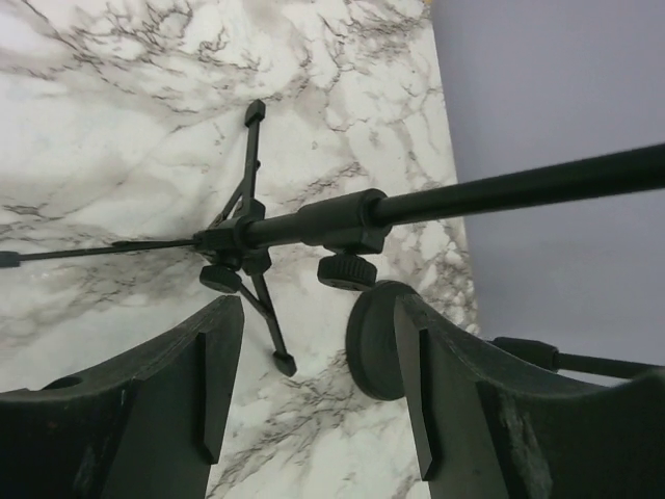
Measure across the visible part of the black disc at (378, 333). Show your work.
Real size ≈ 10.3 cm
Edge pixels: (370, 396), (386, 281)
Size in pixels = √((386 - 370)² + (396 - 281)²) = 116 px
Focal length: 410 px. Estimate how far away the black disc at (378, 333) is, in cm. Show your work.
Distance from the camera = focal length × real size / size in pixels = 410 × 10.3 / 116 = 36.4 cm
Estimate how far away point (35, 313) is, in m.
0.205
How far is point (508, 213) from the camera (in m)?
0.499
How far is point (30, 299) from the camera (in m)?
0.204
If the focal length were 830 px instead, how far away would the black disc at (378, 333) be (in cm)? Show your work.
Distance from the camera = focal length × real size / size in pixels = 830 × 10.3 / 116 = 73.7 cm
